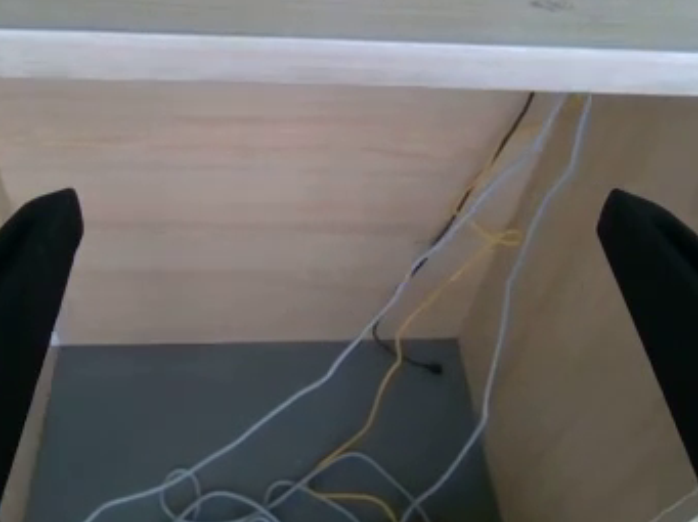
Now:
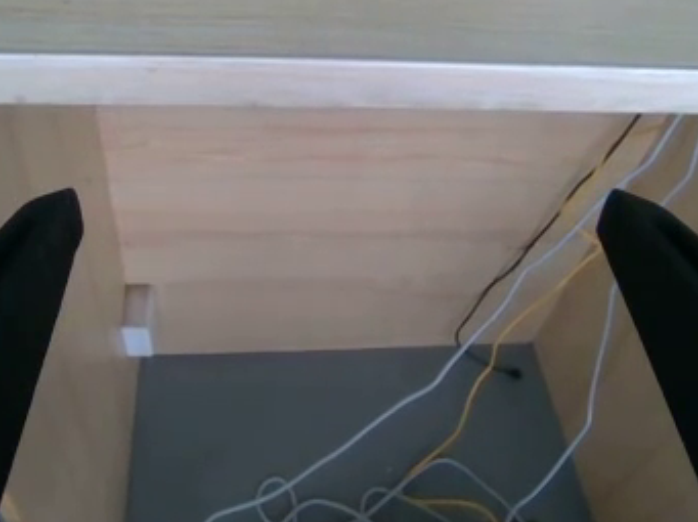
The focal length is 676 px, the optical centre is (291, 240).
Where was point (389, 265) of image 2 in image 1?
[295, 257]
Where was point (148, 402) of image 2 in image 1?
[59, 391]
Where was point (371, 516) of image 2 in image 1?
[273, 509]
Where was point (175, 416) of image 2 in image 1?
[84, 405]
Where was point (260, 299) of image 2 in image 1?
[170, 290]
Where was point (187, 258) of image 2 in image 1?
[88, 248]
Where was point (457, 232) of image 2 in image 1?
[359, 224]
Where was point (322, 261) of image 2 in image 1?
[226, 252]
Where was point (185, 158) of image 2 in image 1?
[69, 147]
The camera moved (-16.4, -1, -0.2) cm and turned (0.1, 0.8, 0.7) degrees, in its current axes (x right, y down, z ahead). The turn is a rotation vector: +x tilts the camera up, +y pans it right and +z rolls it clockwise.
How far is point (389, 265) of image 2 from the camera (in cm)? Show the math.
Same point in image 1: (295, 257)
Lens distortion: small
With the camera's turn undone = (295, 257) rotated by (-0.1, -0.8, -0.7) degrees = (286, 258)
Parallax in x = 286 - 389 = -103 px
Pixels from centre = 286 - 291 = -5 px
Depth = (focal length * move right - pixels from centre * move ahead) / parallax = (676 * (-16.4) - (-5) * (-0.2)) / (-103) = (-11086.4 - 1) / (-103) = -11087.4 / (-103) = 107.6 cm
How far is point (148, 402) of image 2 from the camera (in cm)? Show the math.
Same point in image 1: (59, 391)
Lens distortion: small
With the camera's turn undone = (59, 391) rotated by (-0.1, -0.8, -0.7) degrees = (50, 396)
Parallax in x = 50 - 148 = -98 px
Pixels from centre = 50 - 291 = -241 px
Depth = (focal length * move right - pixels from centre * move ahead) / parallax = (676 * (-16.4) - (-241) * (-0.2)) / (-98) = (-11086.4 - 48.2) / (-98) = -11134.6 / (-98) = 113.6 cm
